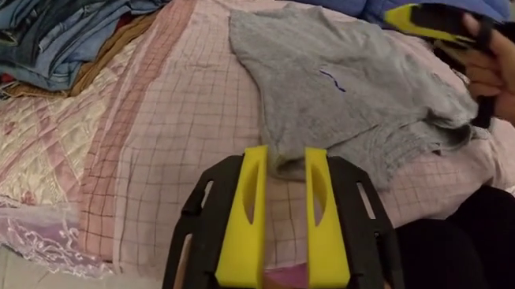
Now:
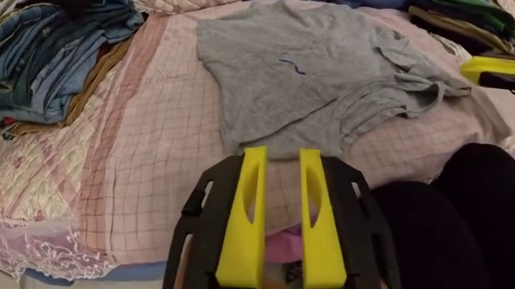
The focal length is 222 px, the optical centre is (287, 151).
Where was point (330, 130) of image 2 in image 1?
[375, 158]
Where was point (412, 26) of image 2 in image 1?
[436, 59]
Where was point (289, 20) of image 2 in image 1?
[325, 30]
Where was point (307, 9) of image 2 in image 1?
[341, 21]
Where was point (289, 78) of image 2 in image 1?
[332, 93]
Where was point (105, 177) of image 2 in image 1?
[117, 170]
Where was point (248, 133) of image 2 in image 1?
[295, 149]
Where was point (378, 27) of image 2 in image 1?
[407, 54]
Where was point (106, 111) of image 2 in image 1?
[122, 89]
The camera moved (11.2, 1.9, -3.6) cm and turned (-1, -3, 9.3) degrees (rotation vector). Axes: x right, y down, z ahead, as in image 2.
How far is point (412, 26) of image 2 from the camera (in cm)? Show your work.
In image 1: (436, 59)
Lens distortion: too large to triangulate
Depth by eye ≈ 107.9 cm
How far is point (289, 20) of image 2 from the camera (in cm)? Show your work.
In image 1: (325, 30)
Lens distortion: too large to triangulate
Depth by eye ≈ 90.4 cm
